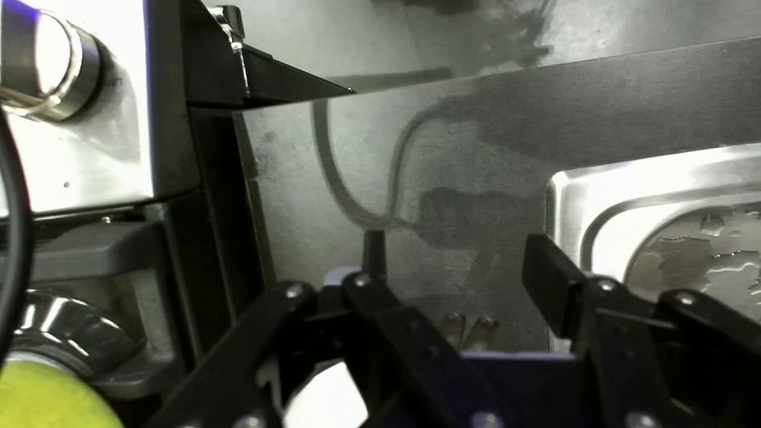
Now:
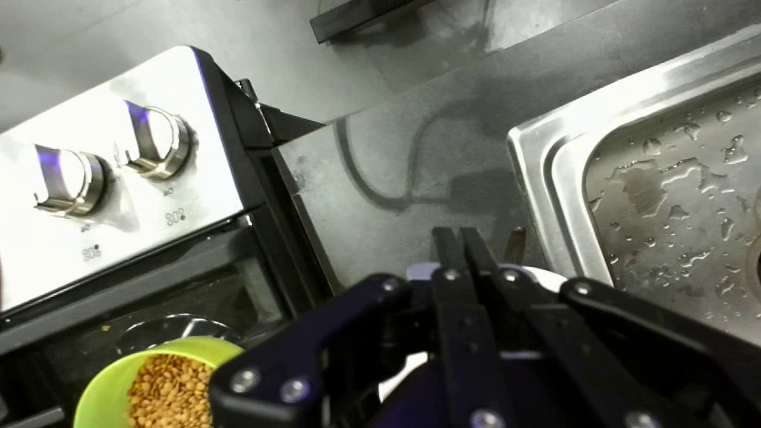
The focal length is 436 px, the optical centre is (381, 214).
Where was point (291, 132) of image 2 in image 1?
[279, 91]
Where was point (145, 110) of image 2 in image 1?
[36, 14]
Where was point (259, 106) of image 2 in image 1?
[240, 47]
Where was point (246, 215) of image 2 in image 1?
[158, 205]
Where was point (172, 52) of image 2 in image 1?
out of view
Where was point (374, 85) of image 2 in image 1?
[404, 50]
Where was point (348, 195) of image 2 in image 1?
[320, 200]
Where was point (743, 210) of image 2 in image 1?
out of view
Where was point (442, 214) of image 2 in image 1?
[435, 256]
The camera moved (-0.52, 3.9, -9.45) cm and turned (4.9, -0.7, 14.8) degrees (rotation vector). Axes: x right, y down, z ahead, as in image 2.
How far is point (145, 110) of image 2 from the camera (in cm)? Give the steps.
Match in image 1: (36, 14)
Lens distortion: small
Corrected for the turn = (36, 14) rotated by (-4.9, 0.7, -14.8) degrees = (20, 148)
Shift in x = 20 − 145 = -125 px
Pixels from centre = 20 − 381 = -361 px
Depth = (focal length × move right − pixels from centre × move ahead) / shift = (436 × (-0.52) − (-361) × (-9.45)) / (-125) = (-226.72 − 3411.45) / (-125) = -3638.17 / (-125) = 29.1 cm
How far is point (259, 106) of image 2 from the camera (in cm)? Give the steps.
Match in image 1: (240, 47)
Lens distortion: small
Corrected for the turn = (240, 47) rotated by (-4.9, 0.7, -14.8) degrees = (217, 128)
Shift in x = 217 − 259 = -42 px
Pixels from centre = 217 − 381 = -164 px
Depth = (focal length × move right − pixels from centre × move ahead) / shift = (436 × (-0.52) − (-164) × (-9.45)) / (-42) = (-226.72 − 1549.8) / (-42) = -1776.52 / (-42) = 42.3 cm
